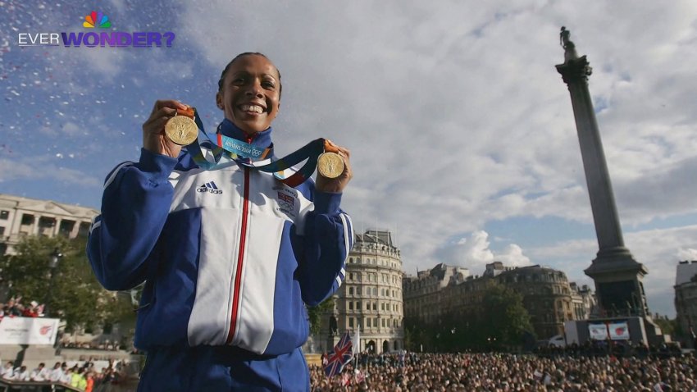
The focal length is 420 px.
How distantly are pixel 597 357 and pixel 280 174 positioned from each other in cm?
3522

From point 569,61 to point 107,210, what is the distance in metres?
50.2

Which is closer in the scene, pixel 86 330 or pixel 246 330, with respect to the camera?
pixel 246 330

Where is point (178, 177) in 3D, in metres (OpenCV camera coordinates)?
(-0.87, -0.09, 2.14)

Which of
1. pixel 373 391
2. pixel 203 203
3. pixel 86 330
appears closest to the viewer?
pixel 203 203

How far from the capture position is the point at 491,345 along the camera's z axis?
6856 cm

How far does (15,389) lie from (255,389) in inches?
552

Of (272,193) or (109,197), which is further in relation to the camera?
(272,193)

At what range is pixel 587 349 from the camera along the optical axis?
3291 cm

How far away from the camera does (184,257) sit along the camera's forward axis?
188cm

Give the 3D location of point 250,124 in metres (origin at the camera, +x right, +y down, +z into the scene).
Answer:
(-0.58, -0.42, 2.46)

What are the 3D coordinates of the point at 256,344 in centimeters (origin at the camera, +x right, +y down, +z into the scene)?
(-40, 63, 179)

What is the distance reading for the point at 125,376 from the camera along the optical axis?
19.3ft

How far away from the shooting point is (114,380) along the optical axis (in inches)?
291

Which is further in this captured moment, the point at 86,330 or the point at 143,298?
the point at 86,330

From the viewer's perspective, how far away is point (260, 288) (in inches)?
74.5

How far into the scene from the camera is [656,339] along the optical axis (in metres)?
32.1

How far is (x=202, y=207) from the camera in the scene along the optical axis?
2.02 metres

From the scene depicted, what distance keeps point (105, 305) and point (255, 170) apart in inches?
1822

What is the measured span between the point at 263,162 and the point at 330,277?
2.45 ft

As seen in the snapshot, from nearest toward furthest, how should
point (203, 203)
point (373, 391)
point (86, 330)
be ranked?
point (203, 203), point (373, 391), point (86, 330)

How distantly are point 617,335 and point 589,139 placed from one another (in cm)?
1806

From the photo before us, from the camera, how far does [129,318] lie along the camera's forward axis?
117 feet
